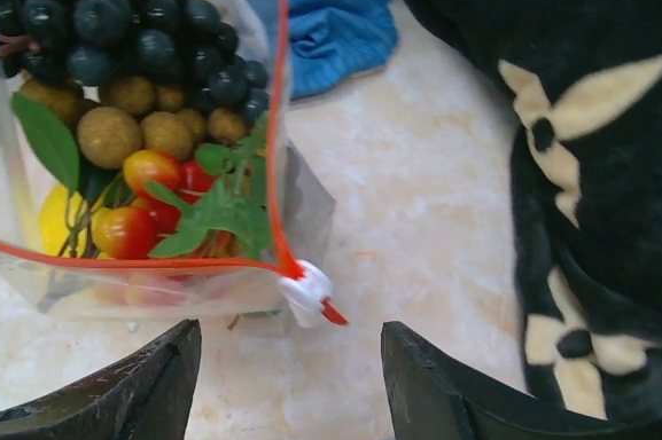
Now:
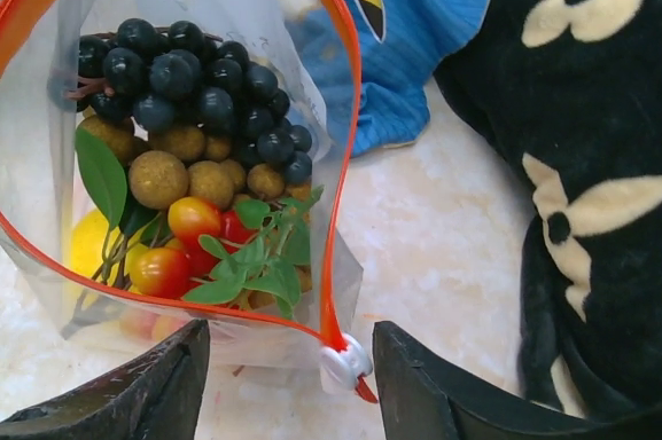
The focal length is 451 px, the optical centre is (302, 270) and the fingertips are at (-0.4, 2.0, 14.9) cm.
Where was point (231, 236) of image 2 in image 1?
[194, 186]
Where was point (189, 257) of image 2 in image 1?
[155, 214]
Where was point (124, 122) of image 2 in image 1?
[67, 83]
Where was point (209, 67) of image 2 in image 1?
[142, 7]
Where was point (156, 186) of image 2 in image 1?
[106, 143]
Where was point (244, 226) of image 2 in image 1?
[206, 173]
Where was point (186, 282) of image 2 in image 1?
[153, 239]
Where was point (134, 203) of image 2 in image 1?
[90, 166]
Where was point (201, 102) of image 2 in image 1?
[138, 47]
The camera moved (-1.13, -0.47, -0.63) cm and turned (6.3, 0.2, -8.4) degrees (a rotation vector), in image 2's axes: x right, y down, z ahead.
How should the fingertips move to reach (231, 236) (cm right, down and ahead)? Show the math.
Same point in image 1: (194, 186)
Lens distortion: small
With the camera's turn undone = (194, 186) rotated by (-6.3, -0.2, 8.4) degrees = (204, 222)
Disparity in x = 204 - 231 = -27 px
Pixels from centre = 204 - 302 = -98 px
Depth = (focal length * move right - pixels from centre * move ahead) / disparity = (451 * (-1.13) - (-98) * (-0.63)) / (-27) = (-509.63 - 61.74) / (-27) = -571.37 / (-27) = 21.2 cm
Right of the camera = (x - centre x) * depth / focal length = (231 - 302) * 21.2 / 451 = -3.3 cm
Down from the camera = (y - centre y) * depth / focal length = (236 - 270) * 21.2 / 451 = -1.6 cm
From the fingertips = (right, down, depth) - fingertips = (-3.3, -1.6, 21.2) - (-0.4, 2.0, 14.9) = (-2.9, -3.6, 6.3) cm
Is that point where the fingertips would close? no
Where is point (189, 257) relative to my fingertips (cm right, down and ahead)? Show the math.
Same point in image 1: (155, 214)
Lens distortion: small
With the camera's turn undone = (155, 214) rotated by (-6.3, -0.2, 8.4) degrees = (161, 243)
Disparity in x = 161 - 189 = -28 px
Pixels from centre = 161 - 302 = -141 px
Depth = (focal length * move right - pixels from centre * move ahead) / disparity = (451 * (-1.13) - (-141) * (-0.63)) / (-28) = (-509.63 - 88.83) / (-28) = -598.46 / (-28) = 21.4 cm
Right of the camera = (x - centre x) * depth / focal length = (189 - 302) * 21.4 / 451 = -5.4 cm
Down from the camera = (y - centre y) * depth / focal length = (257 - 270) * 21.4 / 451 = -0.6 cm
From the fingertips = (right, down, depth) - fingertips = (-5.4, -0.6, 21.4) - (-0.4, 2.0, 14.9) = (-5.0, -2.6, 6.5) cm
Is that point where the fingertips would close? no
